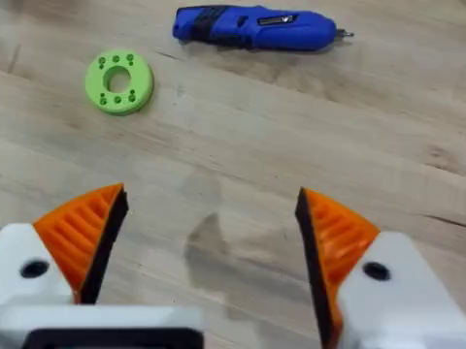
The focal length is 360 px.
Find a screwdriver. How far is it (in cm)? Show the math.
Location: (257, 27)
Opposite edges: (173, 23), (348, 32)
Size in pixels = sqrt((348 - 173)**2 + (32 - 23)**2) = 175 px
Physical size ~ 22.8 cm
Depth = focal length * physical size / size in pixels = 360 * 22.8 / 175 = 46.9 cm
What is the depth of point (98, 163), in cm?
47.4
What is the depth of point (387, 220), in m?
0.427
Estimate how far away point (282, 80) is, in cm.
46.8
